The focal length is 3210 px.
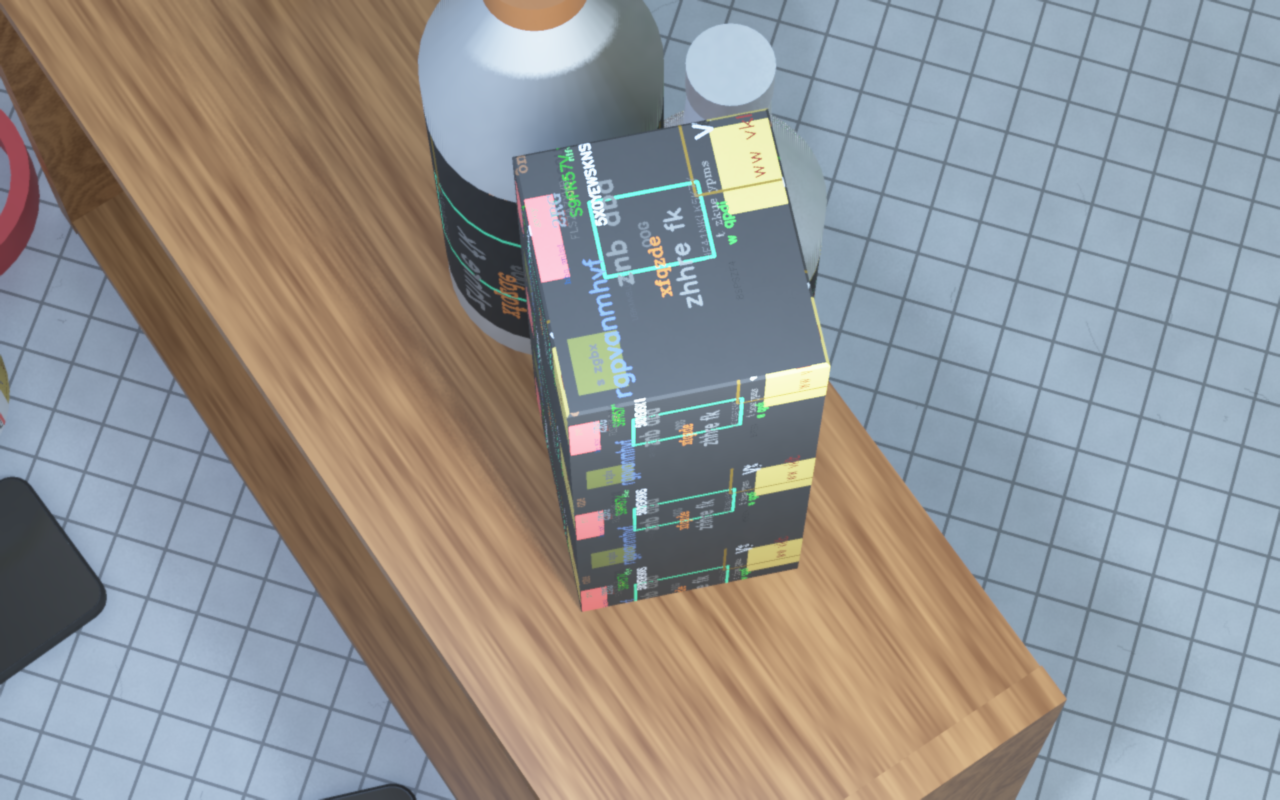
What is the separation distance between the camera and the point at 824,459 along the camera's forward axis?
101.4 centimetres

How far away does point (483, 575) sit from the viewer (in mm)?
1002

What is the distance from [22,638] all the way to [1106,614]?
0.442 m

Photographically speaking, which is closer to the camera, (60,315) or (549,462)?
(549,462)

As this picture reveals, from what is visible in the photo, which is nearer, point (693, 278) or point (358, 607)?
point (693, 278)

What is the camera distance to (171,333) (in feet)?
4.410

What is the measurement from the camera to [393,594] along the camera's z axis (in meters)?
1.307

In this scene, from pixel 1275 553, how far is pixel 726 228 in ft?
1.821

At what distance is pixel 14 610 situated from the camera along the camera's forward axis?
131.0 centimetres

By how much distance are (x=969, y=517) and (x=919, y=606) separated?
0.336 meters

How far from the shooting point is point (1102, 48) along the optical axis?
1400mm

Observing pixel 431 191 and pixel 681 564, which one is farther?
pixel 431 191

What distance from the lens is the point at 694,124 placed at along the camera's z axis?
2.776ft

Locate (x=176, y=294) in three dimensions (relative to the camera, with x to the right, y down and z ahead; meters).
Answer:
(-0.195, -0.044, 1.350)

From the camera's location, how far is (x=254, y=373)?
1.024m

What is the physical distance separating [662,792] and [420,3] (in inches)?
10.93

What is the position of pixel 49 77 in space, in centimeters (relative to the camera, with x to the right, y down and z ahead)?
(-19.6, -10.7, 106.4)

